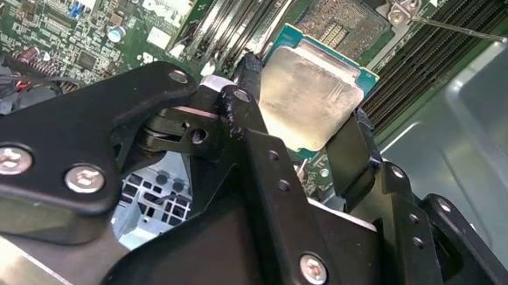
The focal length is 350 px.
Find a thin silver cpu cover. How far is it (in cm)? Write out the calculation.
Position in the image: (309, 93)
Edges: (262, 74), (345, 120)
Apparent size = √((345 - 262)² + (120 - 74)²) = 95 px
Actual size ≈ 4.0 cm
Distance from the camera = focal length × actual size / apparent size = 350 × 4.0 / 95 = 14.7 cm
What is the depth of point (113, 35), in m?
0.229
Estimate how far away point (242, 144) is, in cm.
8.8
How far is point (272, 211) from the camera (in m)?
0.069
